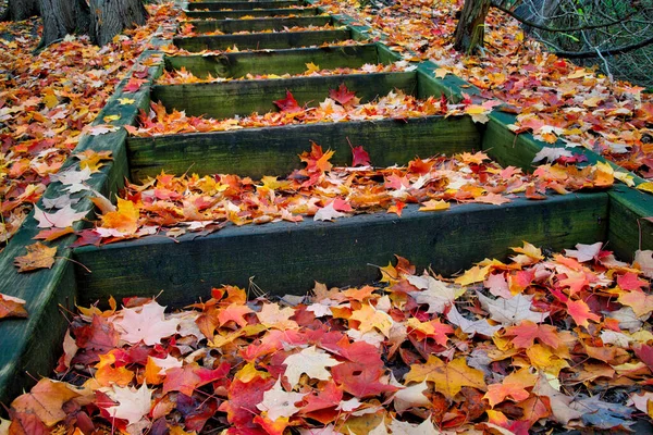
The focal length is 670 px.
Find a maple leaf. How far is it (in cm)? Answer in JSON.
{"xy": [446, 375], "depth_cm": 100.4}
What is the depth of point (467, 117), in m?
1.663
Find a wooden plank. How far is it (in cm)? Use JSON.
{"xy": [332, 250], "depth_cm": 121.8}
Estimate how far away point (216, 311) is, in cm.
115.5
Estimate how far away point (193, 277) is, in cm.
118.5
